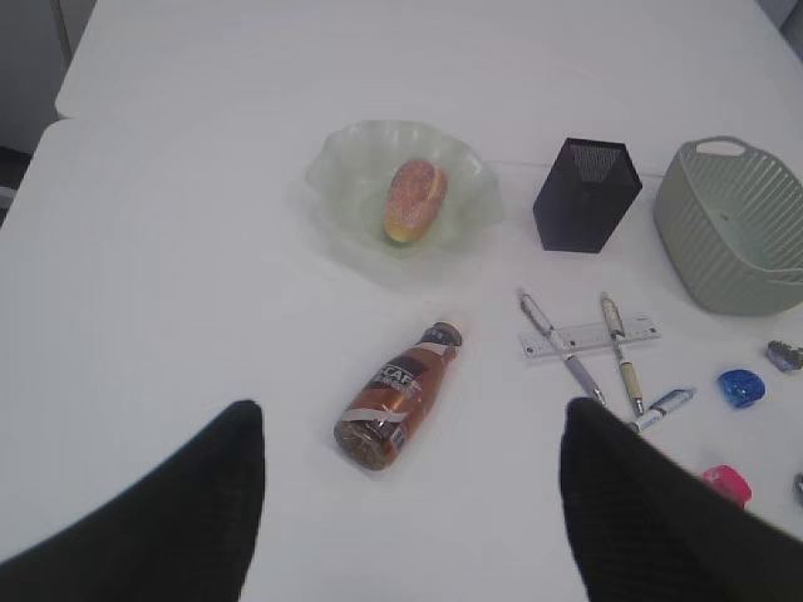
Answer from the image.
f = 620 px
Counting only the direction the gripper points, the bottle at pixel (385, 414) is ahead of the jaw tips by 32 cm.
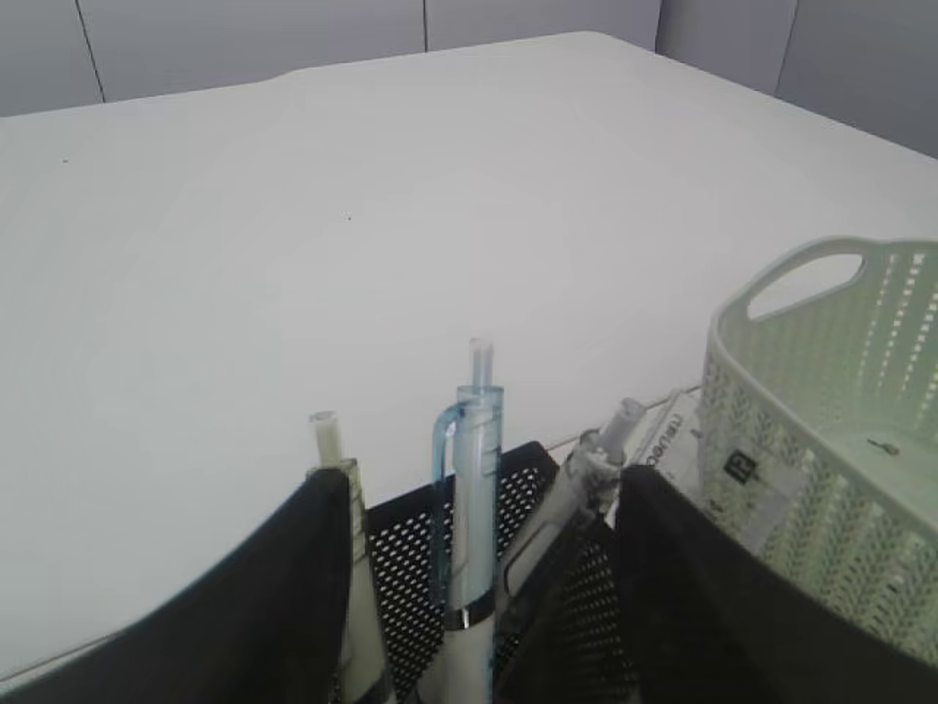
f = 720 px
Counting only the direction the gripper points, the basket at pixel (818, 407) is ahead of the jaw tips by 19 cm.
